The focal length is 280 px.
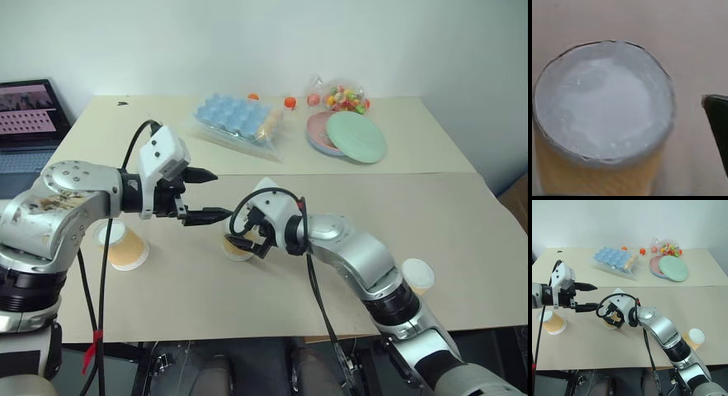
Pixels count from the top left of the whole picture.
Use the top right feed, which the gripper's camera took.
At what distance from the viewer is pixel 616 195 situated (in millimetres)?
99

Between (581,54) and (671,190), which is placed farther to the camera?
(671,190)

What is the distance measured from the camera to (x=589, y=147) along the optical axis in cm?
8.4

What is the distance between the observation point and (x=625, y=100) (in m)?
0.09

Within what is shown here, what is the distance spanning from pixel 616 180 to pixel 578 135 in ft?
0.07

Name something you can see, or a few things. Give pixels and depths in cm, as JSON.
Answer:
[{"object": "upturned paper cup", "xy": [601, 127], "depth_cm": 8.8}]

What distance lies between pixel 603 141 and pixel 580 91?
0.02 meters

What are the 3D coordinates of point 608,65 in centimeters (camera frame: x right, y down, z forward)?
(-0.8, -1.2, 9.9)

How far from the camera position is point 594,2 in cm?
24.4

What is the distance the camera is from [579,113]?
3.51 inches

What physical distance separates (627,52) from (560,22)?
0.14 meters

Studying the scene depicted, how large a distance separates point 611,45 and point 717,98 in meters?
0.04

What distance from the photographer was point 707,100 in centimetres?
10.7

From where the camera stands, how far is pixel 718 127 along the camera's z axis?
100 millimetres

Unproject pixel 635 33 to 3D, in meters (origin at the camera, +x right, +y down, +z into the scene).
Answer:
(0.004, -0.055, 0.232)

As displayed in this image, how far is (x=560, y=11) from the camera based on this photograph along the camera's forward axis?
23.3 centimetres
